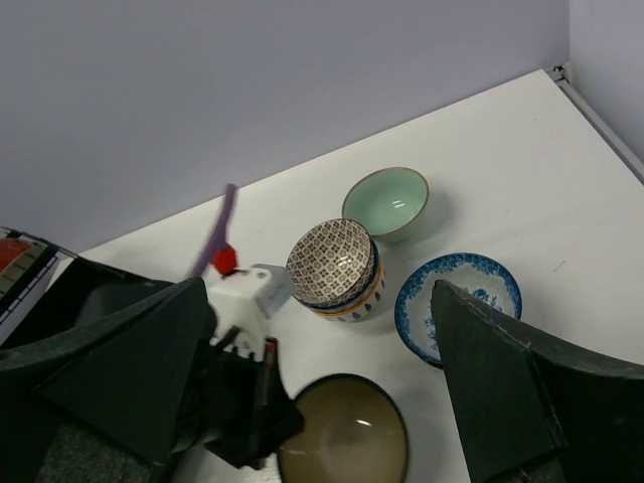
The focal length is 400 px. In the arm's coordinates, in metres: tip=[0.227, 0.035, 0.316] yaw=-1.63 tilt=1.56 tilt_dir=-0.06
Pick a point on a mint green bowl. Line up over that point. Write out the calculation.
Mint green bowl: at (385, 201)
Spot straight below the gripper: (468, 453)
Gap right in the image ≈ -0.043 m
Gap up in the image ≈ 0.318 m
Image right, in the arm's axes = (cos(yaw), sin(yaw)) = (cos(-1.63), sin(-1.63)) = (-0.059, -0.998)
Image up, in the arm's axes = (-sin(yaw), cos(yaw)) = (0.998, -0.059)
Move = gap right × image right + gap up × image up = -0.043 × (-0.059, -0.998) + 0.318 × (0.998, -0.059) = (0.320, 0.024) m
Target = tip + move = (0.227, 0.035) + (0.320, 0.024) = (0.547, 0.059) m
Length of the move = √(0.320² + 0.024²) = 0.321 m
Already lined up (within 0.02 m)? 0.321 ≥ 0.02, so no
